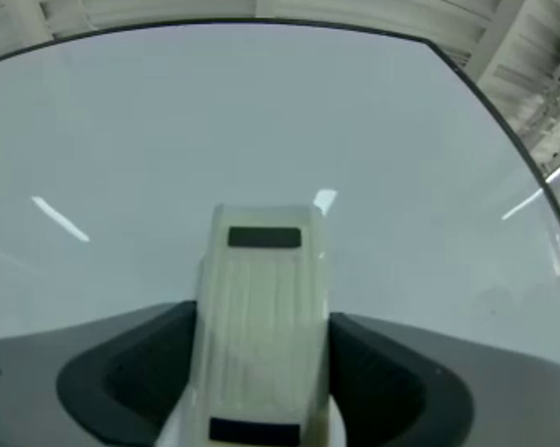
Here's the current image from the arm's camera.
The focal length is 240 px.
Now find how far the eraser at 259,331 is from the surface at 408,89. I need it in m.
0.292

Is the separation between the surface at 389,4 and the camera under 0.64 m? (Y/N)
N.

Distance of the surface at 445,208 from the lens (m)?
0.172

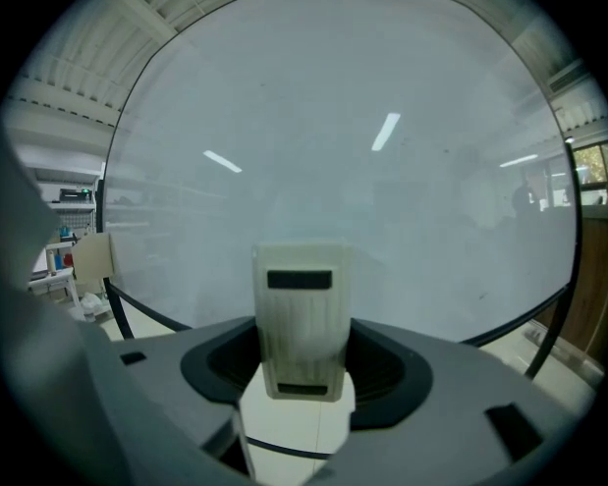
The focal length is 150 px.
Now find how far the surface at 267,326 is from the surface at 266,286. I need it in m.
0.024

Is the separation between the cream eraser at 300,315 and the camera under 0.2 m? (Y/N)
Y.

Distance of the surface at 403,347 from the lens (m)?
0.048

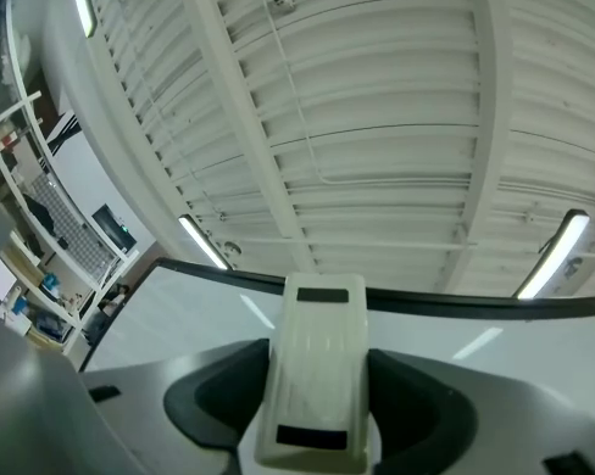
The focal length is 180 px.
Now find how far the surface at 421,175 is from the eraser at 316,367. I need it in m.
1.409

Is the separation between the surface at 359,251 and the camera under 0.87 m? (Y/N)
N.

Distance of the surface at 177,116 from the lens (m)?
1.479

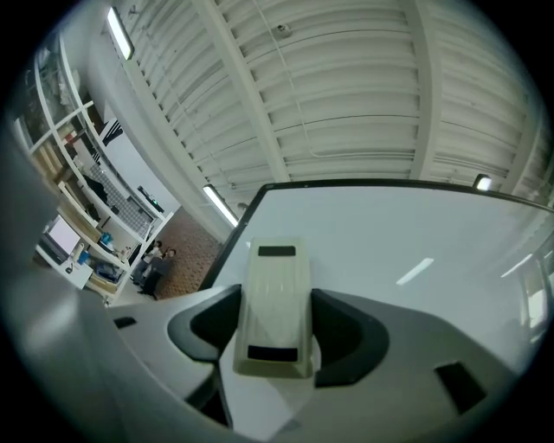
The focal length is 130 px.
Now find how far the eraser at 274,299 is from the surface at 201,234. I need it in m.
4.663

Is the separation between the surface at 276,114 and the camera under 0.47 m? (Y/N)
N.

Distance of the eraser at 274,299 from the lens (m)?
0.088

